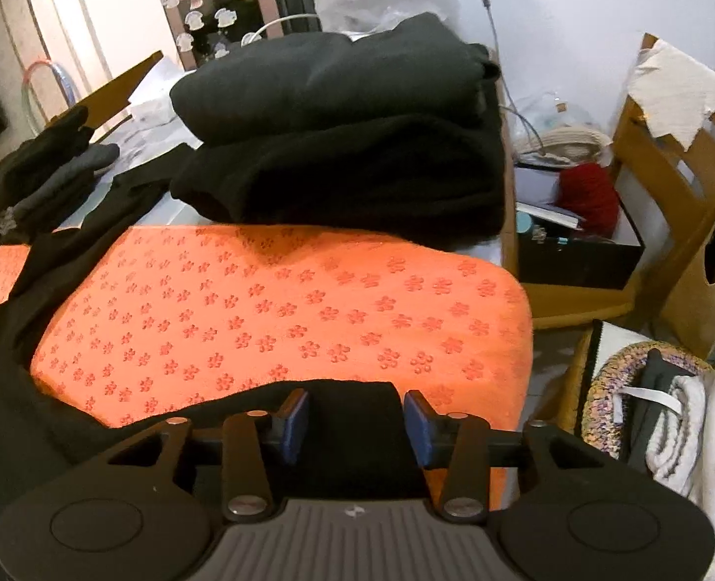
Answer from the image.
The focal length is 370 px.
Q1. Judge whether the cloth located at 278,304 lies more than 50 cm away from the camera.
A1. nope

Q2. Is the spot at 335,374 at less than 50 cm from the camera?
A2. yep

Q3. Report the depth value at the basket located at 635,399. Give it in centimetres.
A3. 41.5 cm

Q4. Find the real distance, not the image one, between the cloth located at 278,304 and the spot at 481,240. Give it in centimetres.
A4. 14.2 cm

